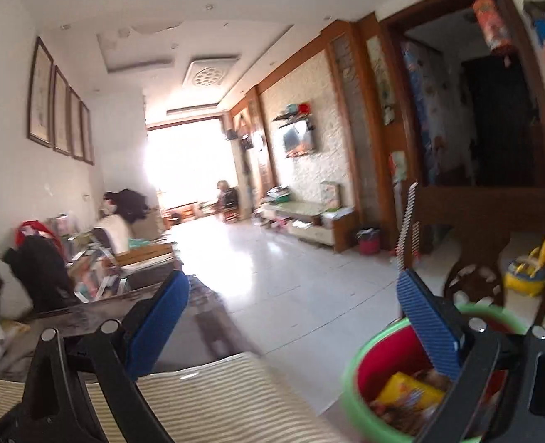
1. What's the difference between how far the white tiled floor at <296, 283> is and how far the dark wooden chair at <487, 213> is from the camera?
A) 0.31 metres B) 1.83 metres C) 0.56 metres D) 1.01 metres
B) 1.83 metres
2. Which is closer to the camera if you compare the point at <107, 121> and the yellow box at <405, 390>?
A) the point at <107, 121> B) the yellow box at <405, 390>
B) the yellow box at <405, 390>
3. Along the viewing direction, how far away is the point at <480, 100>?
A) 2.41 metres B) 4.56 metres C) 8.64 metres D) 16.36 metres
A) 2.41 metres
4. What is the distance between the camera and the point at <462, 29>?
A) 2.53 metres B) 1.72 metres
B) 1.72 metres
5. Can you tell how far the point at <320, 127> is from the camera?
A) 1.33 metres B) 2.90 metres
B) 2.90 metres
6. Give an estimate of the distance between the yellow box at <405, 390> and the white tiled floor at <296, 283>.
A) 2.00 metres B) 3.07 metres
A) 2.00 metres
